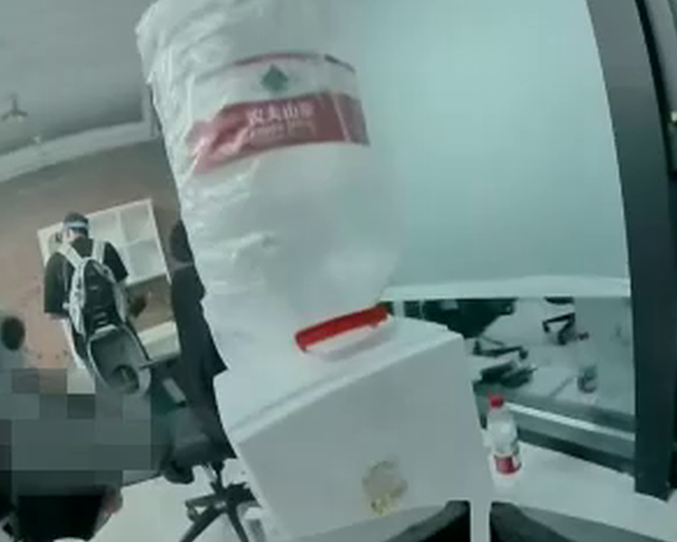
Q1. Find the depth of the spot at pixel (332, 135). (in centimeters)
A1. 38.0 centimeters

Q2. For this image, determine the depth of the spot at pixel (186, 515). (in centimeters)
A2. 142.3 centimeters

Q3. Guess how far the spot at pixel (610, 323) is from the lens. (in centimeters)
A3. 62.3 centimeters

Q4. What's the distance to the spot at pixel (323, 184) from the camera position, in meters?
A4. 0.377 meters

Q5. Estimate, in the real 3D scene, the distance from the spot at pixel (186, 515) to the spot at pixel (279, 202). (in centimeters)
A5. 168.0 centimeters

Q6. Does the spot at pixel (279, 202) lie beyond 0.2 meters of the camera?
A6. yes

